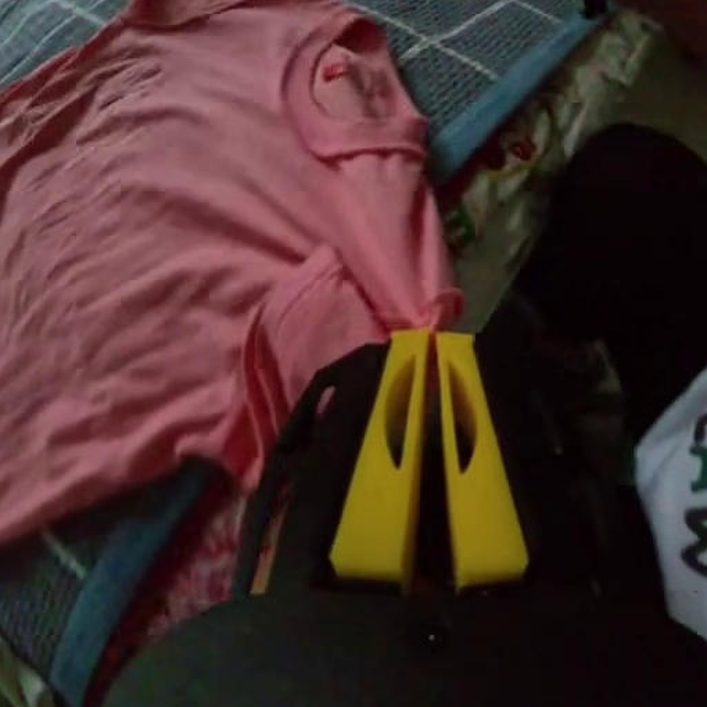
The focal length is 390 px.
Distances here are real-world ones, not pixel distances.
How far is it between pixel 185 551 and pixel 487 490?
0.798 feet

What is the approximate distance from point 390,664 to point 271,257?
0.237 meters

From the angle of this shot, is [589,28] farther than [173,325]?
Yes

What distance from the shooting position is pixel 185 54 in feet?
0.971

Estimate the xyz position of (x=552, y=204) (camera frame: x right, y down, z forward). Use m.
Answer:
(0.172, -0.133, 0.297)

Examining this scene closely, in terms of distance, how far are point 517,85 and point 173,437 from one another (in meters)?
0.407

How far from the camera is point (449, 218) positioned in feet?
0.903

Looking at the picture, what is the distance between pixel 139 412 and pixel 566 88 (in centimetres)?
47.6

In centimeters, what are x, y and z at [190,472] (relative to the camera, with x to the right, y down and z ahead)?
(-10.5, 7.4, 23.5)

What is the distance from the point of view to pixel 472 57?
30.2cm

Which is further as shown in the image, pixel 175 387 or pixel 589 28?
pixel 589 28

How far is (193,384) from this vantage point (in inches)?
9.52

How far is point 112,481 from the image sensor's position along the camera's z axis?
225 millimetres

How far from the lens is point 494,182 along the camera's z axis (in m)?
0.283

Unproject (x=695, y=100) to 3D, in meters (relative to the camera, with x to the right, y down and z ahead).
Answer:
(1.233, -0.968, 0.877)

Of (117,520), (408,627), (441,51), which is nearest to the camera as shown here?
(408,627)

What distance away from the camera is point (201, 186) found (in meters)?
0.268

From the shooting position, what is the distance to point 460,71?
0.977 ft

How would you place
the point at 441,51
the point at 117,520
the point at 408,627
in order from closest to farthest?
the point at 408,627 < the point at 117,520 < the point at 441,51

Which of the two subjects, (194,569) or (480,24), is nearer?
(194,569)

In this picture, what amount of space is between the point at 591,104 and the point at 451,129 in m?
0.189

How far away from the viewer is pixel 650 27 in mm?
343

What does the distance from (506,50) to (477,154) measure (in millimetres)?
159
